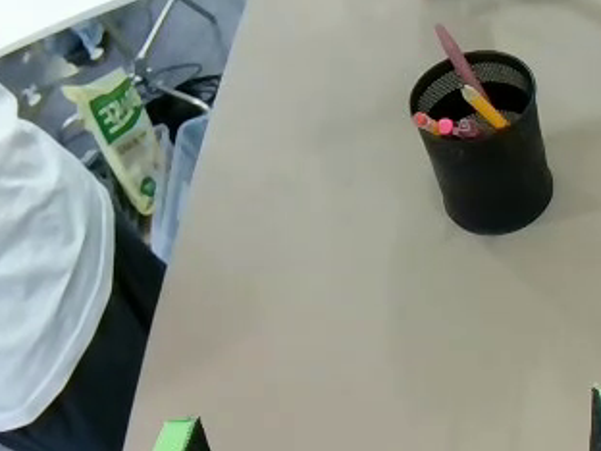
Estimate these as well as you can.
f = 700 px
In this picture, how far from the camera is the surface at <561, 239>? Answer in cm. Just the number.
=> 45.2
what is distance of the surface at <197, 130> to the camera
Answer in cm. Just the number.
=> 203.4
camera to the surface at <261, 85> longer than camera to the surface at <124, 170>? True or false?
=> false
I need to know: is the surface at <447, 253> nearer the camera than the surface at <128, 49> is? True or false?
=> true
Please estimate how far the surface at <128, 49> lies from the surface at <124, 170>. Answer in cm. Just the number.
=> 88.7
How far is the surface at <355, 29> from me, looking through this camera? Answer in cm. Just the number.
=> 68.6
